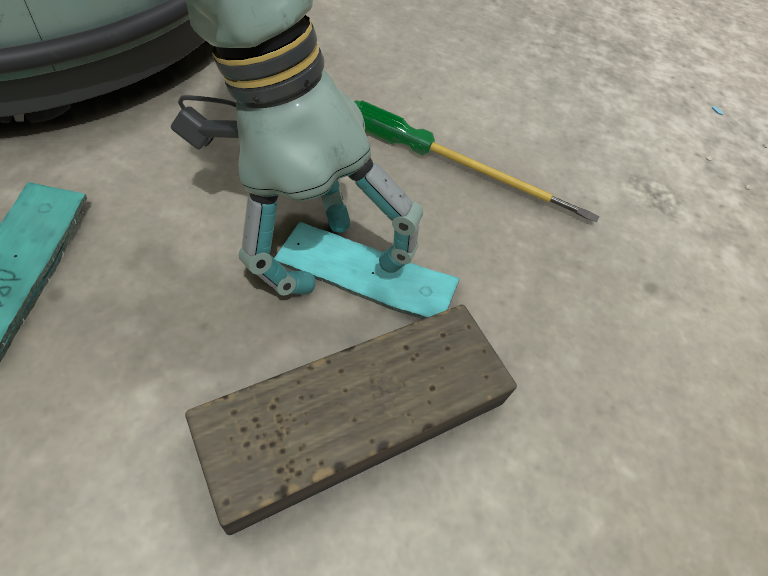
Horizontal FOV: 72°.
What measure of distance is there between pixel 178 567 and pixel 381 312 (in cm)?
21.8

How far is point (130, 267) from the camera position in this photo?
414 mm

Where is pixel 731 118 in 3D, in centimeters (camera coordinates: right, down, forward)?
(42.5, -20.7, 64.2)

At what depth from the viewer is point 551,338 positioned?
1.407ft

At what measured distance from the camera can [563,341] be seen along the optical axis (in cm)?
42.9

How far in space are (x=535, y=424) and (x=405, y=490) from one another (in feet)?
0.359

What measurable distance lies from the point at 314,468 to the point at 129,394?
14.4cm

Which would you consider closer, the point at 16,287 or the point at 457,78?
the point at 16,287

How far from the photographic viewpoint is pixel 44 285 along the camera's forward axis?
1.293 ft

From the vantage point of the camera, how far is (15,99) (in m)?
0.431

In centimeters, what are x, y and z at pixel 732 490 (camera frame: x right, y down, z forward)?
(25.0, 14.5, 37.7)

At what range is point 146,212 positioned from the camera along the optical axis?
17.55 inches

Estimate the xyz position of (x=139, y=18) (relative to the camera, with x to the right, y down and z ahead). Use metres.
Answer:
(-0.202, -0.223, 0.434)

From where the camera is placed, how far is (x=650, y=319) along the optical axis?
1.486ft

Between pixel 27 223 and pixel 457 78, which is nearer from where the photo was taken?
pixel 27 223

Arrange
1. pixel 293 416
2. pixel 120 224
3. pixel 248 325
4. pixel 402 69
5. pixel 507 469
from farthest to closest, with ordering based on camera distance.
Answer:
1. pixel 402 69
2. pixel 120 224
3. pixel 248 325
4. pixel 507 469
5. pixel 293 416

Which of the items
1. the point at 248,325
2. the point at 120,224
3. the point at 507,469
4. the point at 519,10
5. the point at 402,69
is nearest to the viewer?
the point at 507,469

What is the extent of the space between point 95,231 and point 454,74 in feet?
1.387

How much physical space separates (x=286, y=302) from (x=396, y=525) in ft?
0.599

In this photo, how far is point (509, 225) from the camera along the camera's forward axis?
493 mm

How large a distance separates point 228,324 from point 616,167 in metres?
0.431

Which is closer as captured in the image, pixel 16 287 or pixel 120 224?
pixel 16 287

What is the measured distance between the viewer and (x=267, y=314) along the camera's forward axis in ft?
1.334
